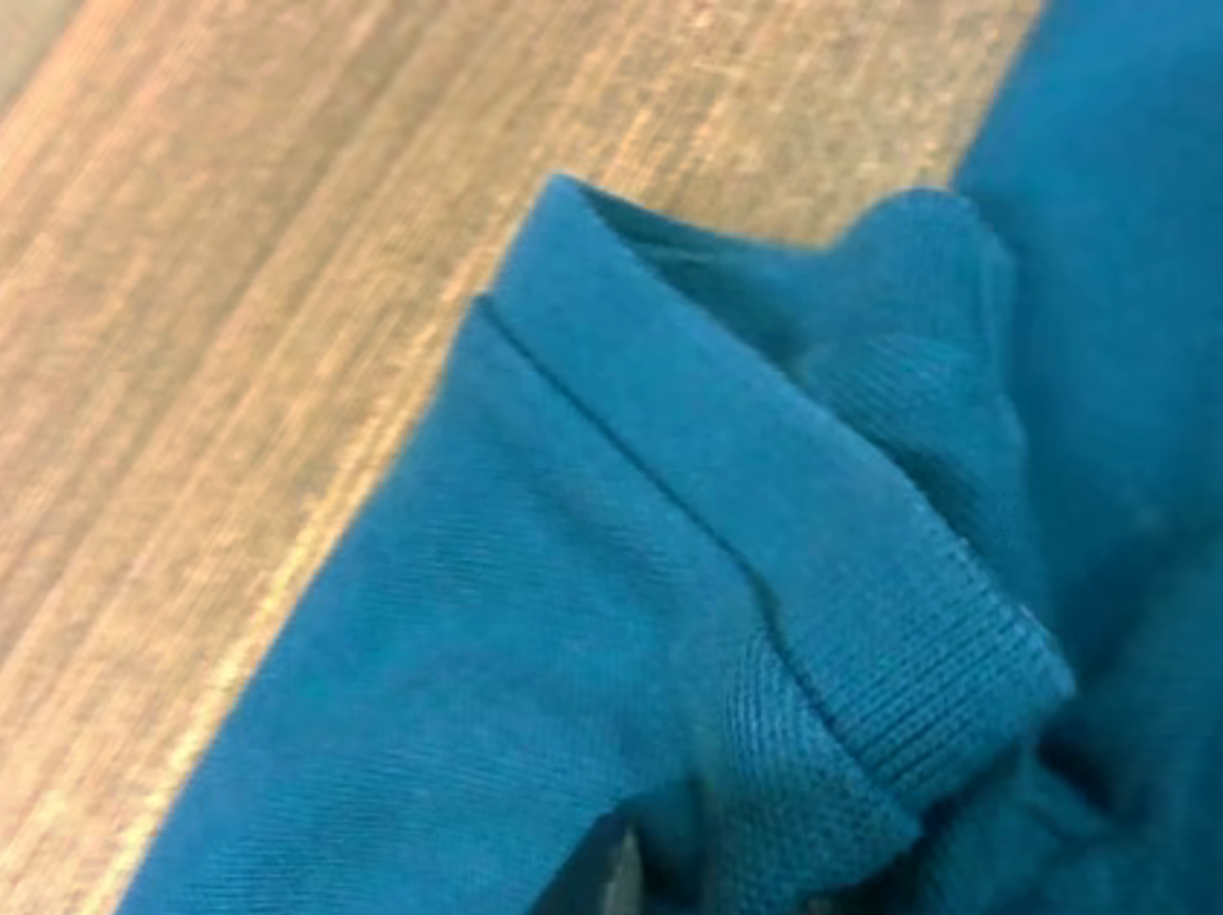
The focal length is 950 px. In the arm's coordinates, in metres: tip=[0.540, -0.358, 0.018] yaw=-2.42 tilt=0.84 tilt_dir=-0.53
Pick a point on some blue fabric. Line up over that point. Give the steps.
Blue fabric: pixel (1026, 547)
Where the gripper would land: (707, 858)
Gap right in the picture ~ 0.033 m
Gap up in the picture ~ 0.032 m
Picture right, in the arm's axes = (cos(yaw), sin(yaw)) = (cos(-2.42), sin(-2.42)) = (-0.751, -0.661)
Picture up, in the arm's axes = (-sin(yaw), cos(yaw)) = (0.661, -0.751)
Move = gap right * picture right + gap up * picture up = 0.033 * (-0.751, -0.661) + 0.032 * (0.661, -0.751) = (-0.004, -0.046) m
Target = tip + move = (0.540, -0.358) + (-0.004, -0.046) = (0.536, -0.404) m
Length of the move = sqrt((-0.004)**2 + (-0.046)**2) = 0.046 m
Lined up before moving (within 0.02 m)? 0.046 >= 0.02, so no
